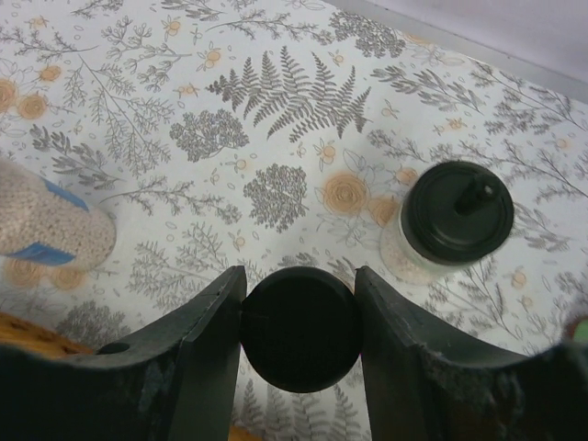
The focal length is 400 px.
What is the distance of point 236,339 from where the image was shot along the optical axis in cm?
12.3

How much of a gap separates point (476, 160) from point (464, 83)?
0.263 feet

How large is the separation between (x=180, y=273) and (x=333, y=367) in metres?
0.24

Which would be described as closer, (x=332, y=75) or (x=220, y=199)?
(x=220, y=199)

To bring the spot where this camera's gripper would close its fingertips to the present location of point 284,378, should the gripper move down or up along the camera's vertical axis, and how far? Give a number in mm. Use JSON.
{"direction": "down", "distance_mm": 31}

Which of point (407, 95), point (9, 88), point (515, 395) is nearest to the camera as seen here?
point (515, 395)

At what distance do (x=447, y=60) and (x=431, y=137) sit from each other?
0.282 ft

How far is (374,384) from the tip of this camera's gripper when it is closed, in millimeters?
52

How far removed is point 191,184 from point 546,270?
0.32 metres

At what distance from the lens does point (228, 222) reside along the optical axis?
0.35 m

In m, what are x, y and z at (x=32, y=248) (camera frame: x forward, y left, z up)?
(0.267, 0.175, -0.019)

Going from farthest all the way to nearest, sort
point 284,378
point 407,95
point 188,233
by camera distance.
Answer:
point 407,95, point 188,233, point 284,378

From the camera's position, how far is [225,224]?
35.1 centimetres

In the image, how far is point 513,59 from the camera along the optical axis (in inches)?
15.02

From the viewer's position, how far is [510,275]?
32.5 centimetres

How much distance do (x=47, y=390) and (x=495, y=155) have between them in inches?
15.12

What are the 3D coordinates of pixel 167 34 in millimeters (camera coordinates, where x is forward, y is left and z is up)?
(410, 130, 191)

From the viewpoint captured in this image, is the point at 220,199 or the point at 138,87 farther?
the point at 138,87

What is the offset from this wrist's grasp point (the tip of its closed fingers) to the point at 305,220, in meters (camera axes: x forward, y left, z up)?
(0.199, -0.008, 0.020)

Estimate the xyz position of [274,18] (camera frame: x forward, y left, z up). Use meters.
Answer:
(0.409, 0.020, 0.207)

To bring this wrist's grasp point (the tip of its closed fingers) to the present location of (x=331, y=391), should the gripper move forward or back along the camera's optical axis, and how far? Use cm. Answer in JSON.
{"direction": "forward", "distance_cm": 16.0}

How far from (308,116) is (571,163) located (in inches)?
9.49

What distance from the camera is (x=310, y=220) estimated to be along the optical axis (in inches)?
13.69

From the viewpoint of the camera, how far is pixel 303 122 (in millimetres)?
374

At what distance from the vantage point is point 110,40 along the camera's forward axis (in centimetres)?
41.2

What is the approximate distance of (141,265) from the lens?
345 millimetres

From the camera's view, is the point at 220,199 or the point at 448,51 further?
the point at 448,51
